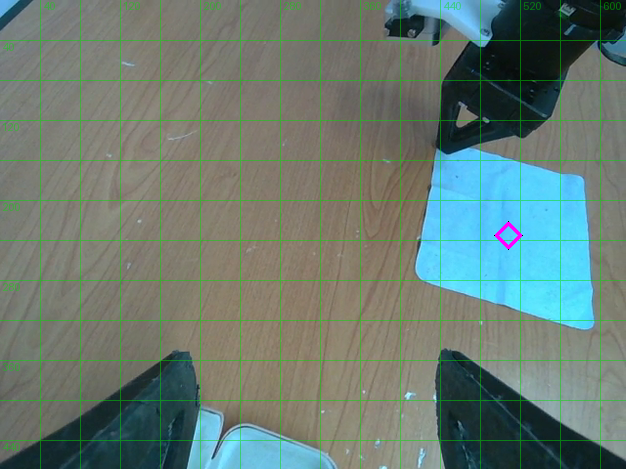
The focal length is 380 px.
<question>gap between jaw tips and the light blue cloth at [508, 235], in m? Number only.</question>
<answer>0.265</answer>
